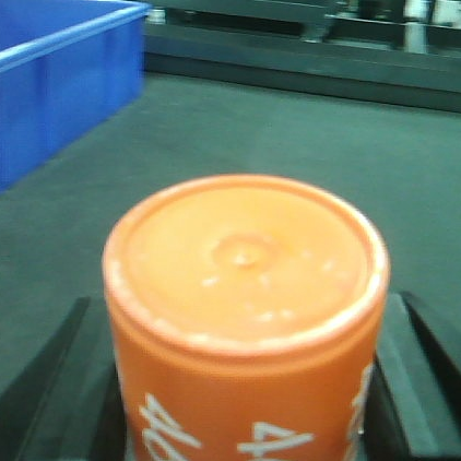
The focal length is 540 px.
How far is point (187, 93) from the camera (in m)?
1.108
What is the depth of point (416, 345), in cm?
9.4
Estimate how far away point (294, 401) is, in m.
0.080
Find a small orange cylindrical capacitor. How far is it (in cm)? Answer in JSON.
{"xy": [247, 300], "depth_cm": 8.3}
